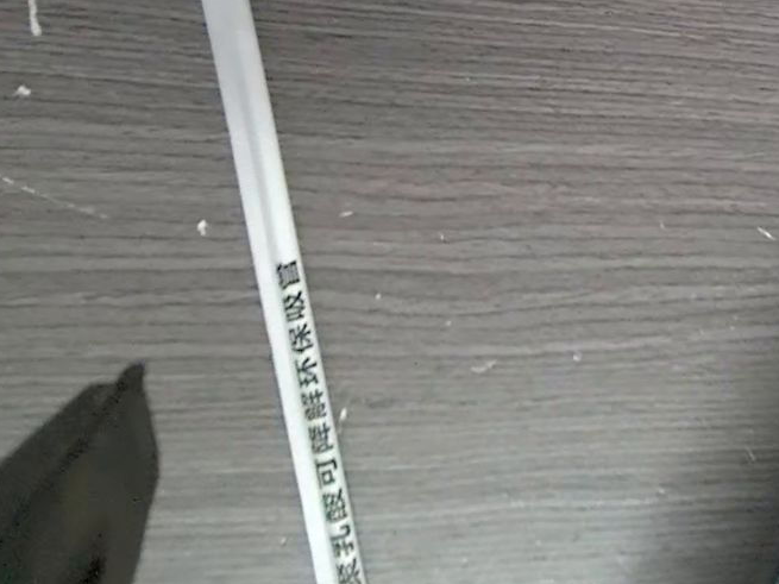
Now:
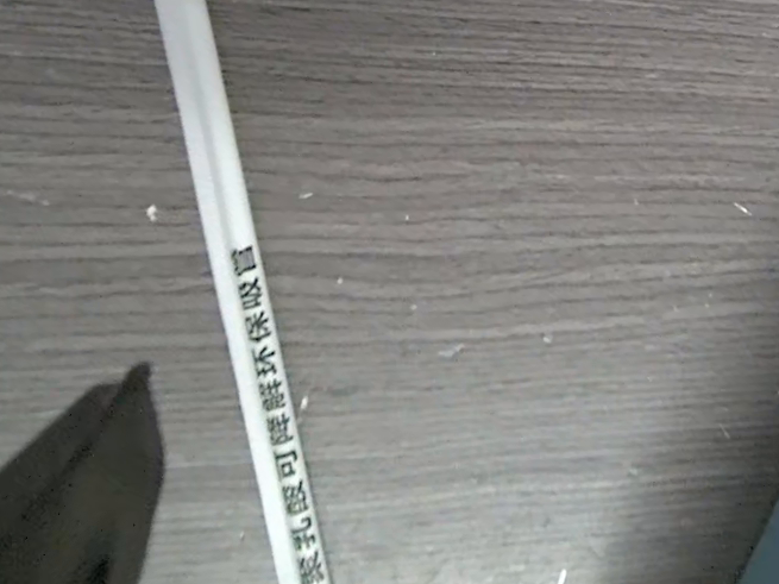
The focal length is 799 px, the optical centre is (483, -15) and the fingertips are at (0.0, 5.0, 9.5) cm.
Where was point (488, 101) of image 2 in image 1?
[519, 125]
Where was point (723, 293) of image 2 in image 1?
[748, 316]
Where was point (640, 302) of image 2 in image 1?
[667, 323]
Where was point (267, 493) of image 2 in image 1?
[307, 500]
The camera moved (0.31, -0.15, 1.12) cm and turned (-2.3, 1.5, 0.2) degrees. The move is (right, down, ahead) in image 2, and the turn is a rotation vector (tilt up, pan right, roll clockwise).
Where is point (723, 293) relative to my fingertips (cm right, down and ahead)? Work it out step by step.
Same point in image 1: (748, 316)
Lens distortion: small, but non-square pixels can throw off triangulation
Depth by eye ≈ 22.9 cm
Right of the camera ≈ 6.9 cm
Down from the camera ≈ 8.3 cm
Offset = (right, down, depth) - fingertips = (6.9, 8.3, 22.9) - (0.0, 5.0, 9.5) = (6.9, 3.3, 13.4) cm
Between the fingers? no
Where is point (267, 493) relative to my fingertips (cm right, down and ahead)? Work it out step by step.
Same point in image 1: (307, 500)
Lens distortion: small
With the camera's turn undone = (307, 500) rotated by (2.3, -1.5, -0.2) degrees = (291, 459)
Disparity in y = 459 - 493 = -34 px
Pixels from centre = 459 - (-15) = 474 px
Depth = (focal length × move down - pixels from centre × move ahead) / disparity = (799 × (-0.15) - 474 × 1.12) / (-34) = (-119.85 - 530.88) / (-34) = -650.73 / (-34) = 19.1 cm
Right of the camera ≈ -5.2 cm
Down from the camera ≈ 11.4 cm
Offset = (right, down, depth) - fingertips = (-5.2, 11.4, 19.1) - (0.0, 5.0, 9.5) = (-5.2, 6.4, 9.6) cm
Between the fingers? no
